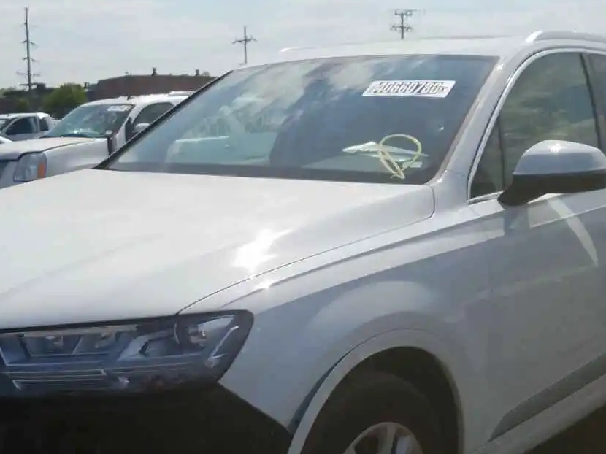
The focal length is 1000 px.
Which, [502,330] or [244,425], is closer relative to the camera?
[244,425]

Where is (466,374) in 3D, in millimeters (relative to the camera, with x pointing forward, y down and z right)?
(3123, 460, 510)

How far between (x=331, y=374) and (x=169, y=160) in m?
1.70

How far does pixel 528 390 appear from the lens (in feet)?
11.4

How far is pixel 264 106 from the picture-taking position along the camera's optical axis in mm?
4024

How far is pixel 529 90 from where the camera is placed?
379cm

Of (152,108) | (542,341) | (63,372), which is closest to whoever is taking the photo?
(63,372)

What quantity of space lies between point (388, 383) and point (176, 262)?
70cm

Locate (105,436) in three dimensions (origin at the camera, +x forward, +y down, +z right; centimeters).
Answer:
(229, 49, -46)

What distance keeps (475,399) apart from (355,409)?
2.25 ft

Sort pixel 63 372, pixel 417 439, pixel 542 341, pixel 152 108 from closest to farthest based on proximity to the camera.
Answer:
pixel 63 372 → pixel 417 439 → pixel 542 341 → pixel 152 108

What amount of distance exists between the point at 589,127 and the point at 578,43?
376 millimetres

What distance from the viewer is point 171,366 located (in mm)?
2310

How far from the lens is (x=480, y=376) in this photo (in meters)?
3.19

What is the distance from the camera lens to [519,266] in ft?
11.1

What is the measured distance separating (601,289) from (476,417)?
997mm

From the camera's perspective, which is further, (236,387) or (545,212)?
(545,212)

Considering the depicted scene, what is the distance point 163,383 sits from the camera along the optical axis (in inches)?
90.4

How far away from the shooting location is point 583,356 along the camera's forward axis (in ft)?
12.6

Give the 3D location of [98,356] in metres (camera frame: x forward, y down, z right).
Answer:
(2.32, 0.31, -0.48)

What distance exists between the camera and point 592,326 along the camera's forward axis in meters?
3.88

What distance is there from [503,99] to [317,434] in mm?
1585
